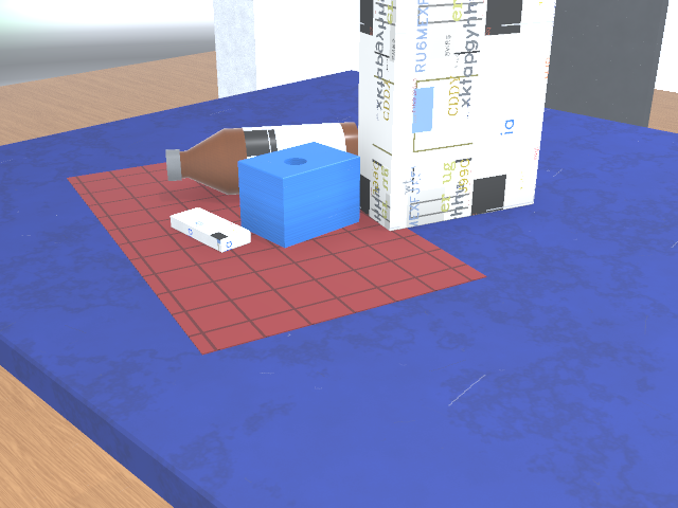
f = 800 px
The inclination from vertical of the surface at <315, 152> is 90 deg.
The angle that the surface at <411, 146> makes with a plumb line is 0 deg.
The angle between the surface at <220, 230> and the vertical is 90 deg.
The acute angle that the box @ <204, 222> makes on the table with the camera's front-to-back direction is 44 deg.
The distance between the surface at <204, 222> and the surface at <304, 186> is 0.096 metres.
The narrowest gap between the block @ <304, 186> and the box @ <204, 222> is 0.015 metres.
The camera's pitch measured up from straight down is 65 deg.
